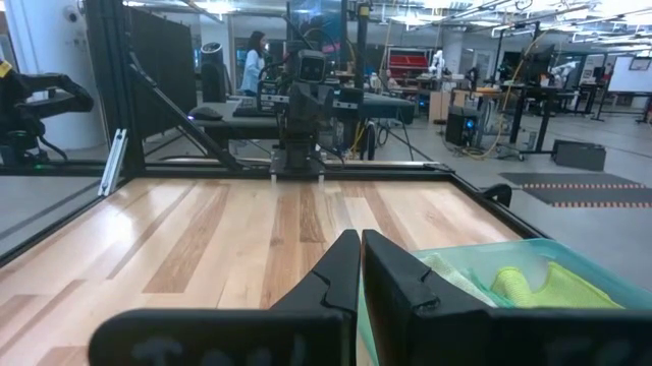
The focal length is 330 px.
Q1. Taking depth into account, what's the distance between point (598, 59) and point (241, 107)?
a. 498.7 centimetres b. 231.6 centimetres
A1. a.

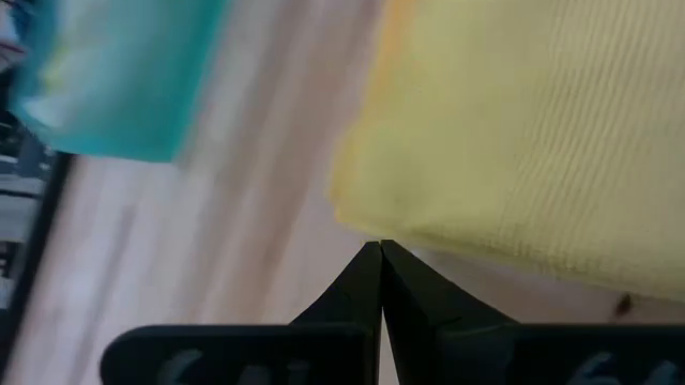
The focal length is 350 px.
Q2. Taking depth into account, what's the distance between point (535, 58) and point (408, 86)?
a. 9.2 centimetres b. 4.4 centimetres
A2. b.

